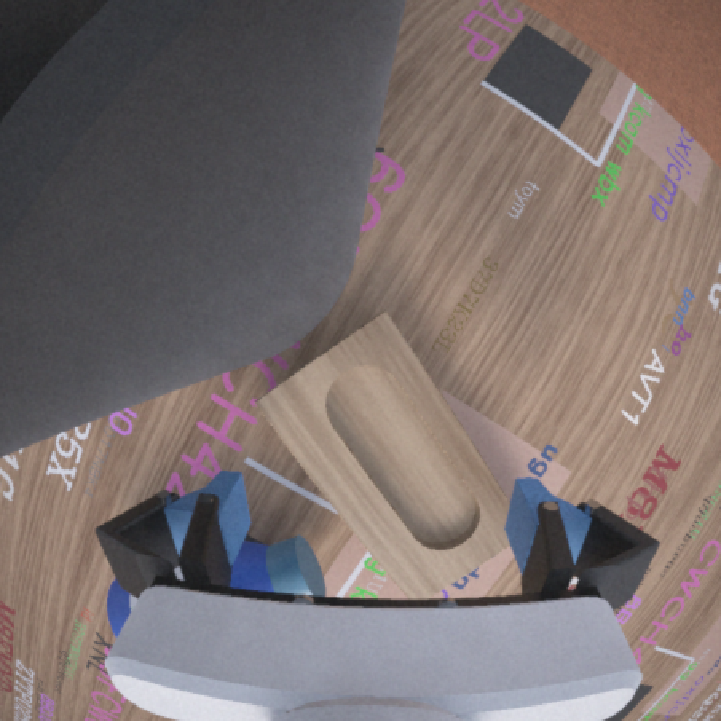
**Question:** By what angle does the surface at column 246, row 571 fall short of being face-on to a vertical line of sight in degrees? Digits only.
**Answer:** 55

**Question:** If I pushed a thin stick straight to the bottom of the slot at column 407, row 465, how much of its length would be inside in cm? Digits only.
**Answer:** 0.7

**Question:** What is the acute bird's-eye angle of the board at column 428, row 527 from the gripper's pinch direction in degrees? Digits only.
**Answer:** 55

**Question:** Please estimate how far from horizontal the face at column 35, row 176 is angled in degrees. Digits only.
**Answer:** 0

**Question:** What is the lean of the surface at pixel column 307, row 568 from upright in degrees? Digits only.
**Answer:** 2

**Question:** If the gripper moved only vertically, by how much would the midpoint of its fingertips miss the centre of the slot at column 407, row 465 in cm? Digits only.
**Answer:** 1.5

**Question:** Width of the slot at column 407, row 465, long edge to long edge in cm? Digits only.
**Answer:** 3.0

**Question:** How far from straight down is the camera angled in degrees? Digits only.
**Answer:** 4

